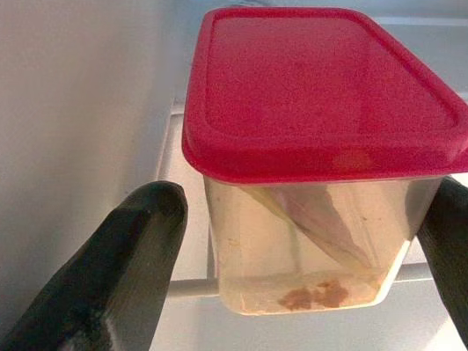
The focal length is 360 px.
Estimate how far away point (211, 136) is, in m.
0.070
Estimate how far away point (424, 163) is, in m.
0.073
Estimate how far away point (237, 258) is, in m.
0.093
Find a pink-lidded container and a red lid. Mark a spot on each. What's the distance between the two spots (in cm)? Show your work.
Pink-lidded container: at (324, 135), depth ≈ 7.2 cm
Red lid: at (304, 93), depth ≈ 8.9 cm
Gap across the image ≈ 1.1 cm
Depth gap = 8.9 − 7.2 = 1.7 cm
Distance = √(gap across the image² + depth gap²) = √(1.1² + 1.7²) = 2.0 cm
